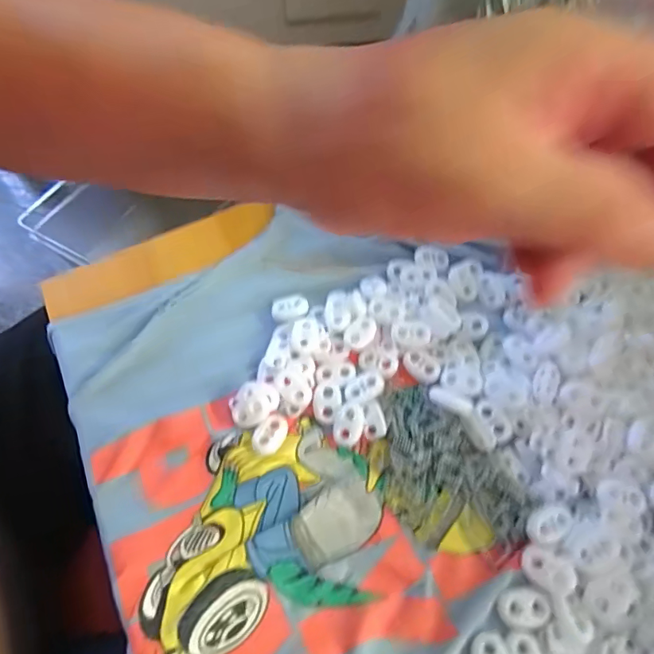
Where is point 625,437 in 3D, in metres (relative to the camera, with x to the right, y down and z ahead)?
(0.148, 0.055, 0.225)

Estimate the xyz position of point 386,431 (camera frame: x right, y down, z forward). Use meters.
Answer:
(0.031, 0.054, 0.237)

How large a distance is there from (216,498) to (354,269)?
154 mm

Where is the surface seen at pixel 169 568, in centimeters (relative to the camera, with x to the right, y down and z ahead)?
(-7.3, 11.2, 21.2)

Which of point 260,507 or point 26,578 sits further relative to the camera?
point 26,578

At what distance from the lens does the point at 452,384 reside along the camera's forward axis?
24.6 centimetres

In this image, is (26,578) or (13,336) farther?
(13,336)

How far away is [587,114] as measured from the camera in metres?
0.114

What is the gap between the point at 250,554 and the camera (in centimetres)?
21.3

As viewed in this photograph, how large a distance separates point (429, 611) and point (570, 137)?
19.4 cm

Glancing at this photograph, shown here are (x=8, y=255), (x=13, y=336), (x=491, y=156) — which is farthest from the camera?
(x=8, y=255)

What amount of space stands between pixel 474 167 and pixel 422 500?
170 mm

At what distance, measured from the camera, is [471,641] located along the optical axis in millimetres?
194

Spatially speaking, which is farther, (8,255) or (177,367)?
(8,255)

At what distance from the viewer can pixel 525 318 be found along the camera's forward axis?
0.263 metres

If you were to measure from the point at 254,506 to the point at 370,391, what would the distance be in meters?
0.082

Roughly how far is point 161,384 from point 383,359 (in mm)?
126

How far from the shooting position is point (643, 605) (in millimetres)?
198

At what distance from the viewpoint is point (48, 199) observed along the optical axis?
0.864m

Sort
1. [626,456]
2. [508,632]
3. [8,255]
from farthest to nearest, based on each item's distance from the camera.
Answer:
1. [8,255]
2. [626,456]
3. [508,632]

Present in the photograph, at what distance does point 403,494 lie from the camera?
0.225 metres

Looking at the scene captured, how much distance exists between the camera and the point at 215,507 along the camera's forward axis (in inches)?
8.85

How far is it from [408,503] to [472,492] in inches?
1.28
